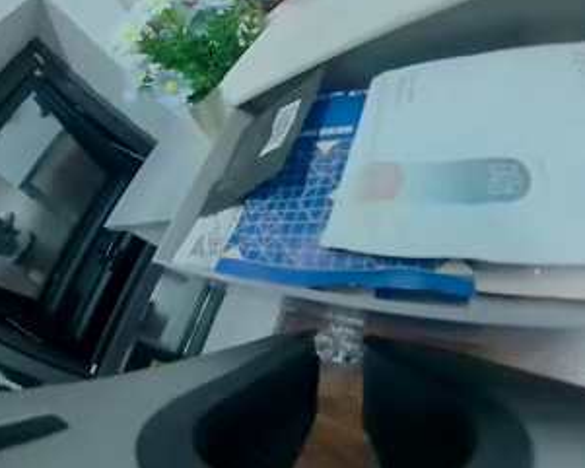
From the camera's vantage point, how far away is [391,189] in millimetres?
99

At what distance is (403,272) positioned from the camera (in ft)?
0.290

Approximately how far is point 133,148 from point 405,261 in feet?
4.223

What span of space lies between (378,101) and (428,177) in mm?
54

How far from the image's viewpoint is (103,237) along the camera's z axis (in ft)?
4.576

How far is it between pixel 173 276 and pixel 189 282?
88 millimetres

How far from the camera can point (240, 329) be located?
1221mm

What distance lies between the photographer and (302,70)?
150 mm

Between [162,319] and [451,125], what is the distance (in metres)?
1.380

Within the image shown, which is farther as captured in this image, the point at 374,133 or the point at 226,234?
the point at 226,234

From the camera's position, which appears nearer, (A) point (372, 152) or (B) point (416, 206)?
(B) point (416, 206)

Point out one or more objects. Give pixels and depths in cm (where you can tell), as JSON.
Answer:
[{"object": "flat white booklet", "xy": [516, 173]}, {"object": "small clear faceted knob", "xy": [337, 334]}, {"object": "blue patterned booklet", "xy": [292, 212], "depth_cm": 12.2}]

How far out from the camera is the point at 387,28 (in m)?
0.108

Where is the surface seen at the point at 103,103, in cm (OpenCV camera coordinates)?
(-72.6, -46.2, 96.0)

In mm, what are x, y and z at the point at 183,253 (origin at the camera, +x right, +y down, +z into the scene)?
(-61, 12, 164)

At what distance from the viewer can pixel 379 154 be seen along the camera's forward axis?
0.108 m

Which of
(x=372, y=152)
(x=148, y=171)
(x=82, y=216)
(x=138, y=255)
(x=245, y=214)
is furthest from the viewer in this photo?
(x=82, y=216)

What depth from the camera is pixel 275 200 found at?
0.131 m
